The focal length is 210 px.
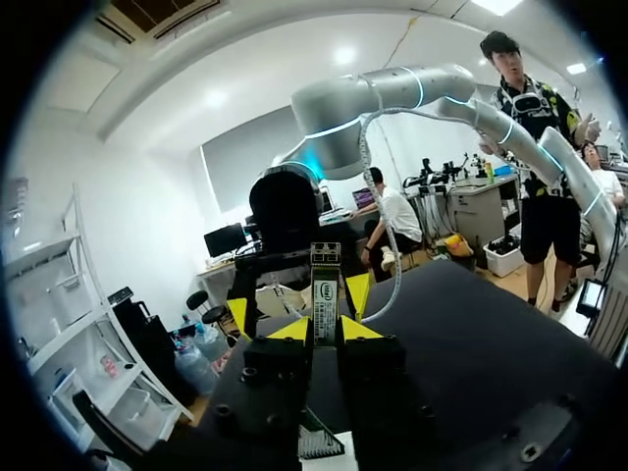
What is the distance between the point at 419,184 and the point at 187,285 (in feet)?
10.037

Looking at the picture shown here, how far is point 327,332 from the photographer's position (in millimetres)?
101

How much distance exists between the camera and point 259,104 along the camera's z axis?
2.262m

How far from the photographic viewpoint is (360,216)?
7.599ft

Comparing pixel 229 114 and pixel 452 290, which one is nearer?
pixel 452 290

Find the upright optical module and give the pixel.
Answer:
(324, 295)

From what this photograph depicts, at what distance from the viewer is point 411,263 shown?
7.197 feet

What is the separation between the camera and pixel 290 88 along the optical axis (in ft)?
7.066

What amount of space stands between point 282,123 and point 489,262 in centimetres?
307.1

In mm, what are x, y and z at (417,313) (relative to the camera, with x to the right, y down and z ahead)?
(205, 161, 401)

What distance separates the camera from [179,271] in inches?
78.16

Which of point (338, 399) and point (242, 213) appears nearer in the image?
point (338, 399)

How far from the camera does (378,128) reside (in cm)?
274.2

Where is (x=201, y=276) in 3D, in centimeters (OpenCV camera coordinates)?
(-156.2, 46.3, 228.2)

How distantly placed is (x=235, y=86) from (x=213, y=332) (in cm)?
248.2

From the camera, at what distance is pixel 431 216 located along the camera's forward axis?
2223 millimetres

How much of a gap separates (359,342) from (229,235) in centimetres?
291.5

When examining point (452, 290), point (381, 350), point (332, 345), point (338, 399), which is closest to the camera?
point (381, 350)
